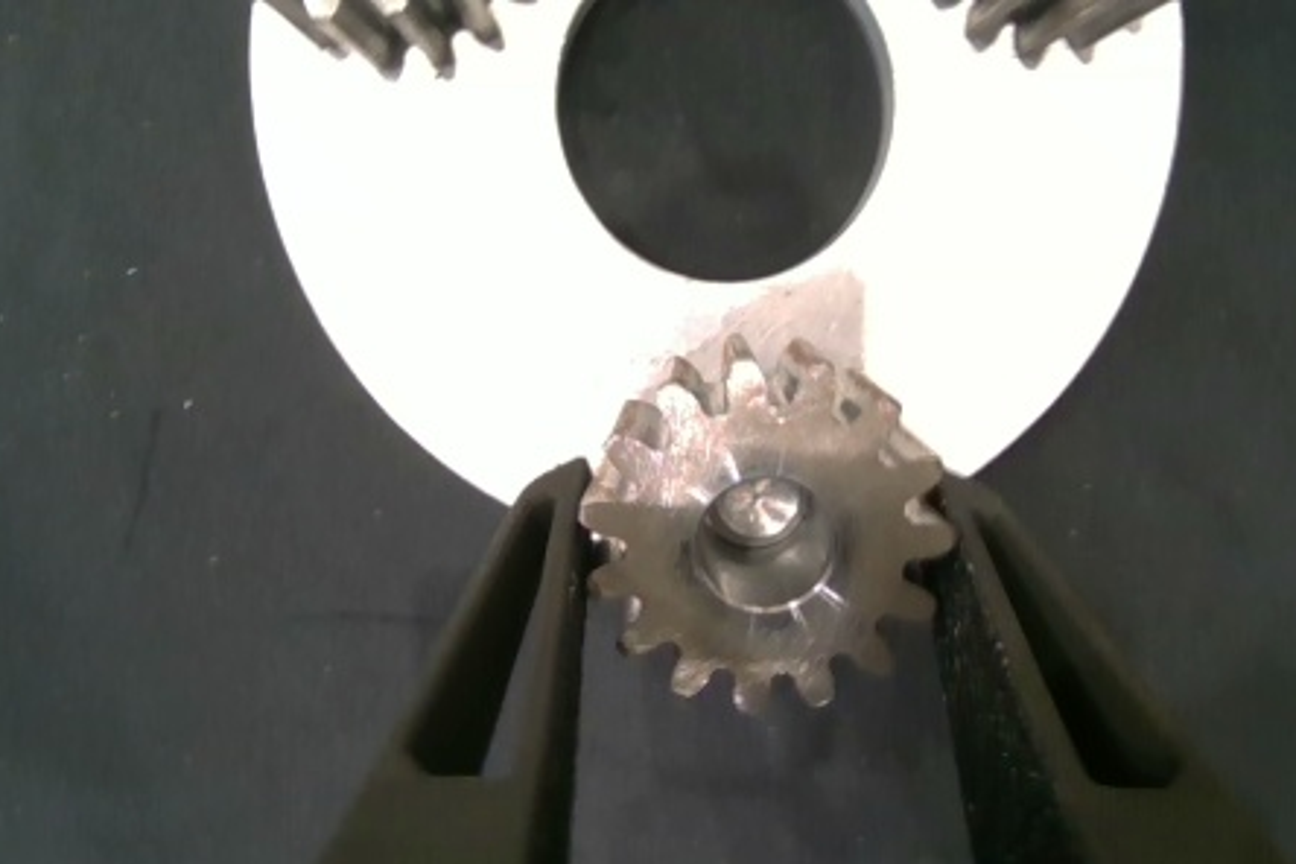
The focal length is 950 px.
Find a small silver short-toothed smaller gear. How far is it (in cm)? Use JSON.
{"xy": [763, 515], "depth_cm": 11.3}
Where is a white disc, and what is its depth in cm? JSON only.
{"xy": [503, 319], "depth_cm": 15.3}
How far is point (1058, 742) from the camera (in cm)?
8.1
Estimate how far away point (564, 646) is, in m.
0.093
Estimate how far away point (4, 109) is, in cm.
14.6
